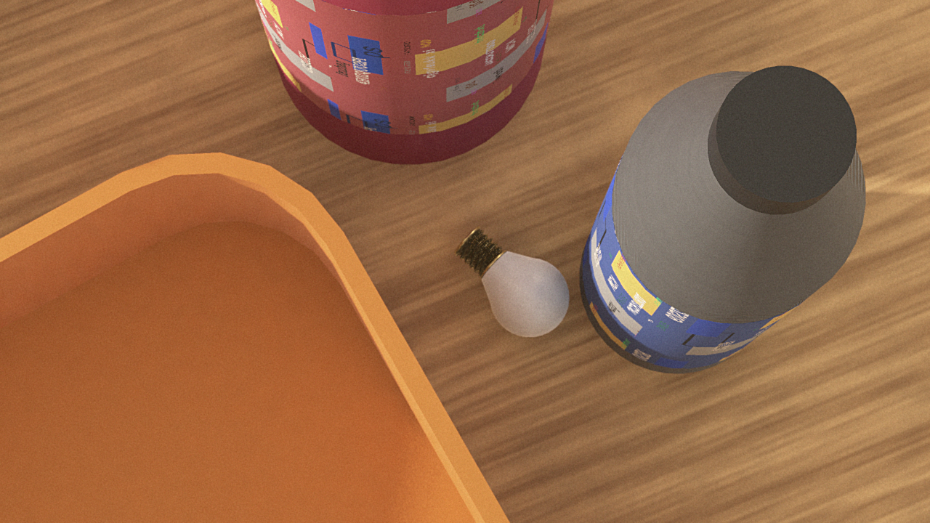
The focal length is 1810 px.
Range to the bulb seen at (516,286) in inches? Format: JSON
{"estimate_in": 21}
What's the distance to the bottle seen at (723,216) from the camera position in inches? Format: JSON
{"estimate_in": 16}
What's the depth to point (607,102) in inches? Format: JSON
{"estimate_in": 23}
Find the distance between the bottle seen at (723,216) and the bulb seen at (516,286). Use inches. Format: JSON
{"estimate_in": 6}
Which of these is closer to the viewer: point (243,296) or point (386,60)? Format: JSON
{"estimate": "point (386,60)"}
